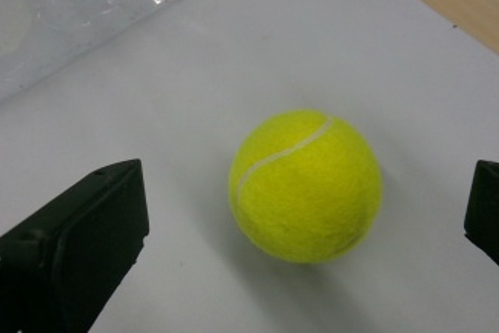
Determine the physical width of the free tennis ball.
1. 8.6 cm
2. 12.1 cm
3. 6.1 cm
3
Could you estimate how far the free tennis ball is from the camera?
1. 3.1 cm
2. 11.6 cm
3. 22.5 cm
4. 6.0 cm
2
